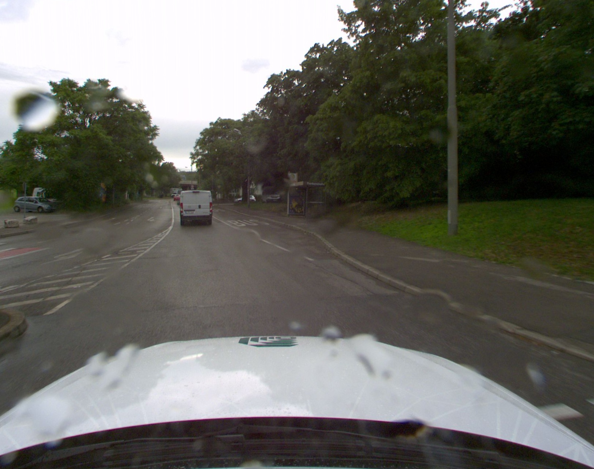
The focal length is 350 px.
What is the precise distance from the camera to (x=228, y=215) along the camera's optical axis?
31356mm

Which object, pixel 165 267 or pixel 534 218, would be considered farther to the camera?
pixel 534 218

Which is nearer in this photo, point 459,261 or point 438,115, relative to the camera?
point 459,261

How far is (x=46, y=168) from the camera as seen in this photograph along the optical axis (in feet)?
94.4

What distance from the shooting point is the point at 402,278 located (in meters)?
6.79

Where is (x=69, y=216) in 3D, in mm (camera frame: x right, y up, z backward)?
(-19699, 1474, -28633)

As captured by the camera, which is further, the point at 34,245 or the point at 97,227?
the point at 97,227

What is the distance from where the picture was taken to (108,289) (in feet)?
21.0

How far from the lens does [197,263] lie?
907 centimetres

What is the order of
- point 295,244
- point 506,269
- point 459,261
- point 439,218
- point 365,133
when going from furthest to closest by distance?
point 365,133, point 439,218, point 295,244, point 459,261, point 506,269

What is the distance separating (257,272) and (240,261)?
164 centimetres

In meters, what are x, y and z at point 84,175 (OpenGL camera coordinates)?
(-20.42, 5.56, -31.59)

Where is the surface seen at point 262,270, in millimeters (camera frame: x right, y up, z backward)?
(-821, -798, -8084)

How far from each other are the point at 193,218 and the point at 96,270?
43.2 feet

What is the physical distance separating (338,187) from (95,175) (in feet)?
84.4

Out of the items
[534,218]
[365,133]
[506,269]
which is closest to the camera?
[506,269]

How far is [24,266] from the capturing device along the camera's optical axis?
29.6 ft

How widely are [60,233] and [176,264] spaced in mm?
12813

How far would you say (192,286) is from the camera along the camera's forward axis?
669cm

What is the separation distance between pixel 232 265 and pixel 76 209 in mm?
31284

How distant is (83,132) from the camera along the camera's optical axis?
29.1 meters

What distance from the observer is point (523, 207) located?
41.8 ft

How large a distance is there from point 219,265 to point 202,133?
147 feet
